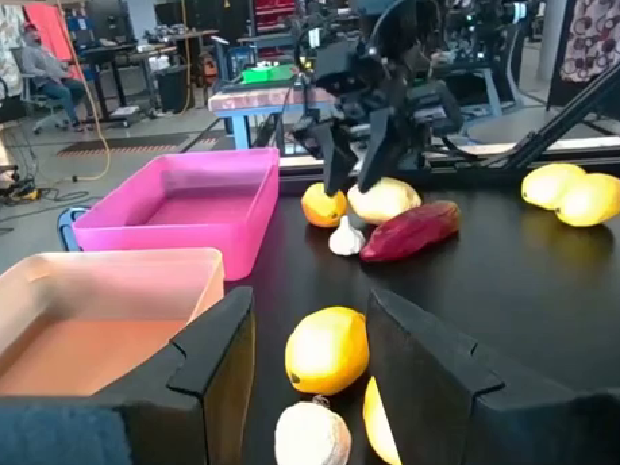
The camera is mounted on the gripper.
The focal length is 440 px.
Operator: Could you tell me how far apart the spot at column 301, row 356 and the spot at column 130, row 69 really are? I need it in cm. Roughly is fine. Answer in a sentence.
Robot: Taking depth into account, the spot at column 301, row 356 and the spot at column 130, row 69 are 548cm apart.
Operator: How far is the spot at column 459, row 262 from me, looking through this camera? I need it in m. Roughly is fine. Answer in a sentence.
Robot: From the viewpoint of this photo, the spot at column 459, row 262 is 0.44m away.
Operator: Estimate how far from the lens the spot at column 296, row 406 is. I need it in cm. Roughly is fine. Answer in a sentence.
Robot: From the lens, the spot at column 296, row 406 is about 25cm away.
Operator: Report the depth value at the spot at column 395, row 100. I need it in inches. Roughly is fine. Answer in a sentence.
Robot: From the lens, the spot at column 395, row 100 is about 17in away.
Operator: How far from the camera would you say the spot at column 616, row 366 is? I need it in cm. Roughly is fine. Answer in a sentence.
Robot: Measured from the camera, the spot at column 616, row 366 is 30cm away.
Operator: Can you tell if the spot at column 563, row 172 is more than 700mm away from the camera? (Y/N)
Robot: N.
